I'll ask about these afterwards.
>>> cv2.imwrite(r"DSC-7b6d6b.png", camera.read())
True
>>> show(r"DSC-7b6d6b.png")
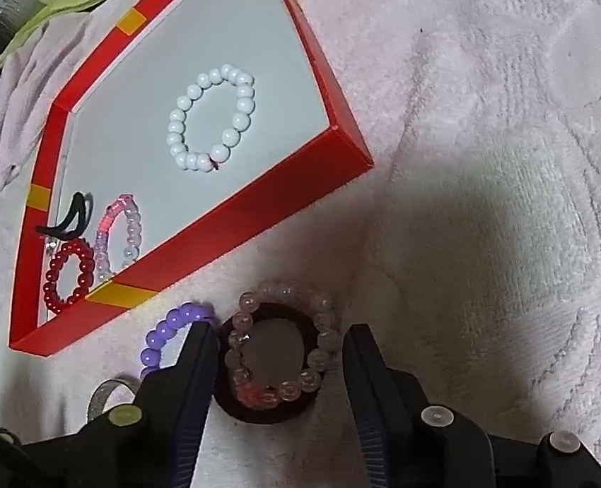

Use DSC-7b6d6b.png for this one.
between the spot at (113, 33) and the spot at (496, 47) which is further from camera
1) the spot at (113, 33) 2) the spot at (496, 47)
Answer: 1
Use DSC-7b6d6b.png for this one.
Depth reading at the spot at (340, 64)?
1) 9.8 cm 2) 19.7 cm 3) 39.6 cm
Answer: 2
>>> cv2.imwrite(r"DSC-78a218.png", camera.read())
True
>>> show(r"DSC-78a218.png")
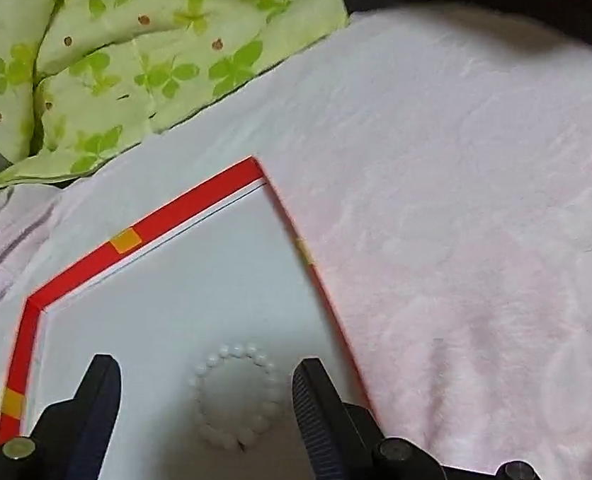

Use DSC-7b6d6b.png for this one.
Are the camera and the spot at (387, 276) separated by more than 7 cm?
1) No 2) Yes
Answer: 2
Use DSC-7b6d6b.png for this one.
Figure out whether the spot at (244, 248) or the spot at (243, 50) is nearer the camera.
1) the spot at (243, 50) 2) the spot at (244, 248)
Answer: 2
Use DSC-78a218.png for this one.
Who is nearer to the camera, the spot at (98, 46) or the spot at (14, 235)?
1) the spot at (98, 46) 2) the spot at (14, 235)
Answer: 2
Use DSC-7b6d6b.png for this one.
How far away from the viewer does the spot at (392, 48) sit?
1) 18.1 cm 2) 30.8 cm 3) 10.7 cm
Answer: 1
